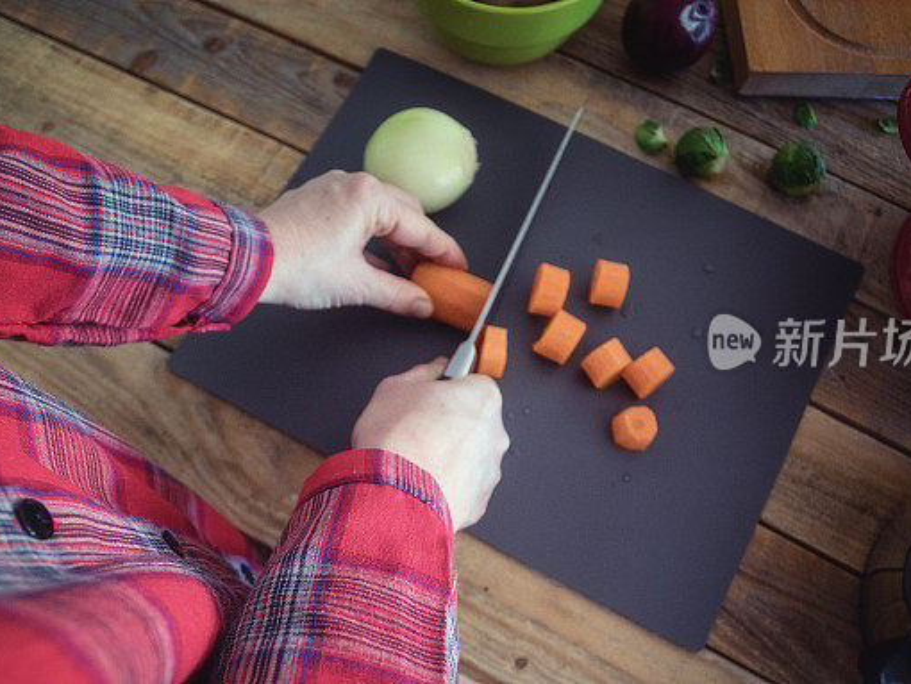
How wide do my fingers need to spread to hold the white onion? Roughly is fine. Say it as you would aloud.
=> Eight centimetres.
Tell me how far into the scene the knife sits, measured from the camera. Roughly is fine. Say it as you would aloud.
=> Fifty-seven centimetres.
I'm about to grab the dark gray cutting board at pixel (x=551, y=409). How wide is it? Roughly is fine. Say it as you would aloud.
=> Twenty-nine centimetres.
